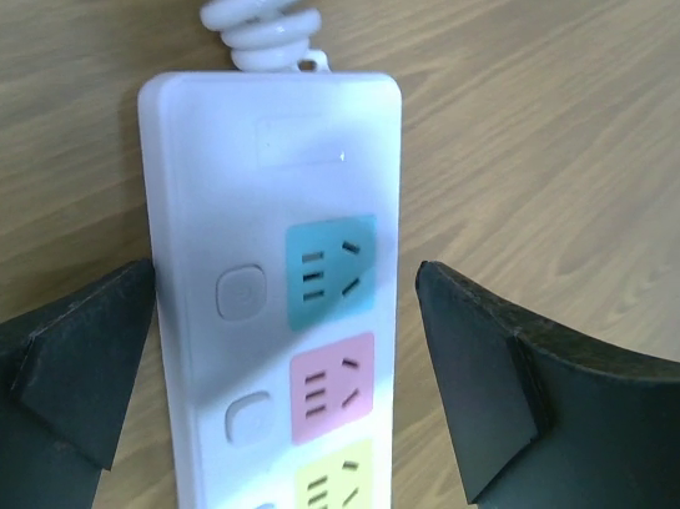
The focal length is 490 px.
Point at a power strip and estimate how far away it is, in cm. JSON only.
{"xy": [272, 159], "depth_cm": 12.7}
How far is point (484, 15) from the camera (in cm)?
21.1
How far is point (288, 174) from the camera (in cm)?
13.0
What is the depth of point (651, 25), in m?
0.283
